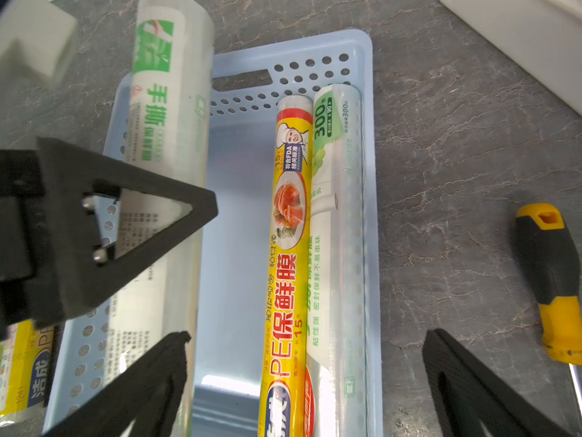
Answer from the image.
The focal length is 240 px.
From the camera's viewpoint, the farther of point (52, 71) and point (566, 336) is point (566, 336).
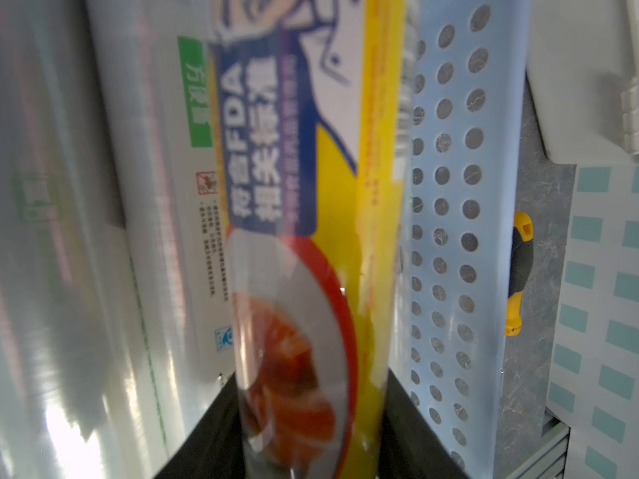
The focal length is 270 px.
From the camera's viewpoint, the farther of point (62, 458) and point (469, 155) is point (469, 155).
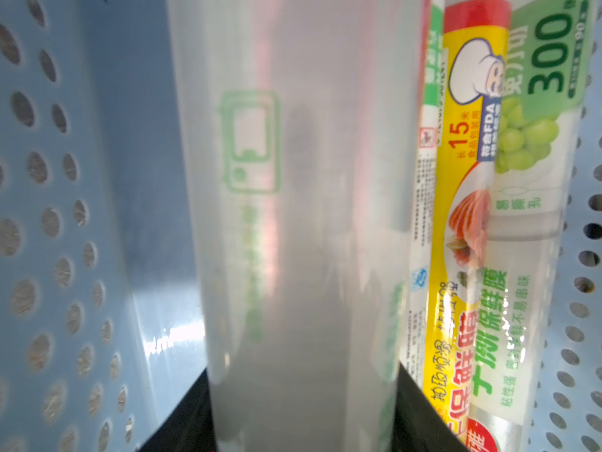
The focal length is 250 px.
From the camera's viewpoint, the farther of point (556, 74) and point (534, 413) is point (534, 413).
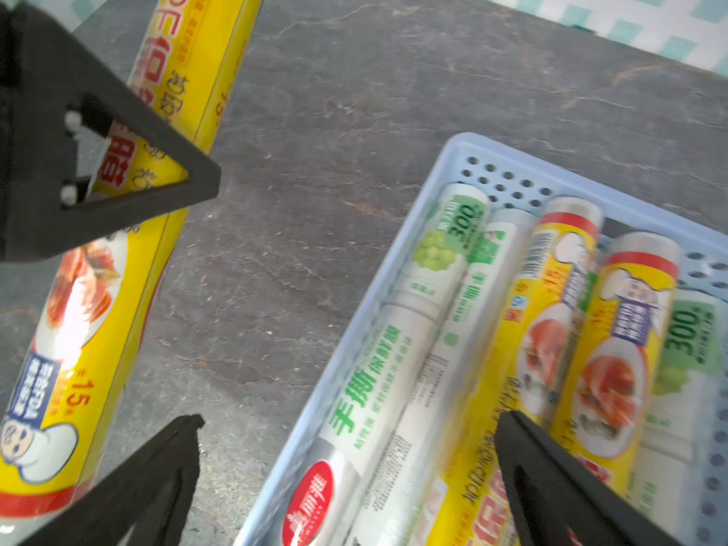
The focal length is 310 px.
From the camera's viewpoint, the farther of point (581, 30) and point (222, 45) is point (581, 30).
